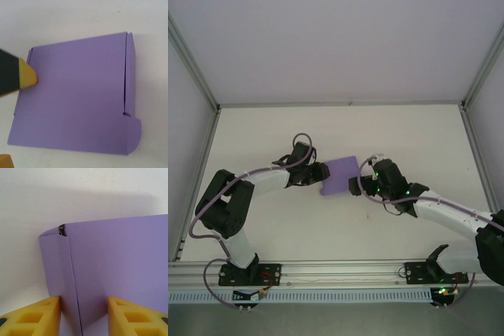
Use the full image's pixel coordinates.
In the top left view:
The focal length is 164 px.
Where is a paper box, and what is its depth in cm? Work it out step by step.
Position in the image: (75, 96)
Edges: (73, 150), (83, 39)
Apparent size = √((83 − 73)² + (150 − 39)²) = 111 px
Physical size ≈ 13.4 cm
Depth = focal length × physical size / apparent size = 164 × 13.4 / 111 = 19.8 cm
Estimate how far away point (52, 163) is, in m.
0.214
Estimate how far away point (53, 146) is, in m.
0.179
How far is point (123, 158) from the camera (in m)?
0.191
